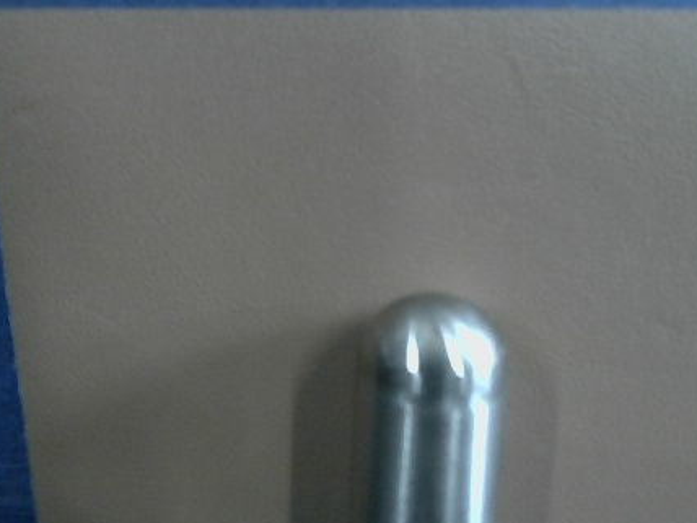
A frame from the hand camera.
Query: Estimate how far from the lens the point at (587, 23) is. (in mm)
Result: Around 120 mm.
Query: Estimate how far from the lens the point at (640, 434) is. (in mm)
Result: Around 137 mm.
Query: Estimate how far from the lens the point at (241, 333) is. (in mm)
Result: Around 135 mm.
